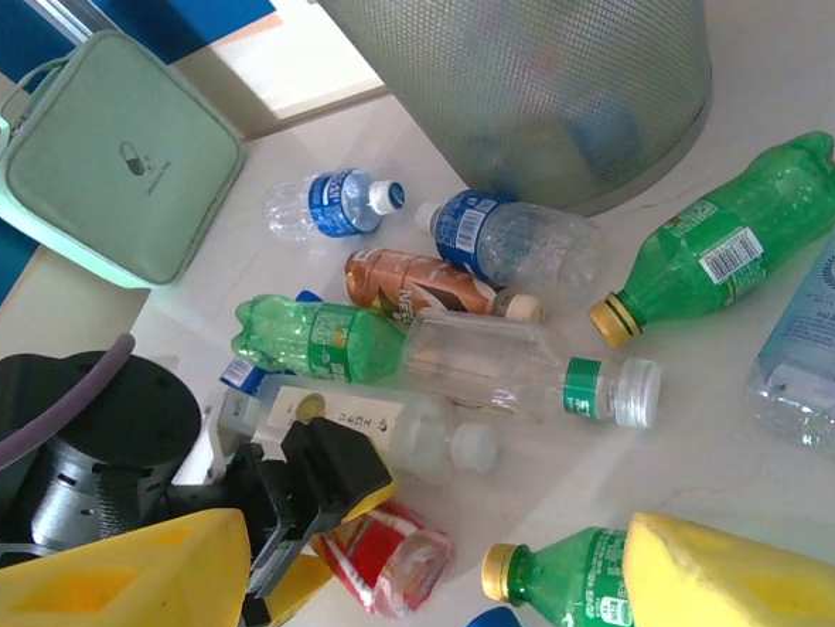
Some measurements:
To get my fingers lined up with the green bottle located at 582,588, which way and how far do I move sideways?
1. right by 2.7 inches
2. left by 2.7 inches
1.
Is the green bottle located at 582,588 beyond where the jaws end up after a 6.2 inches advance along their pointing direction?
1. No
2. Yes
1.
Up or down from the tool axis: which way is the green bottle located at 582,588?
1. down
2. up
1.
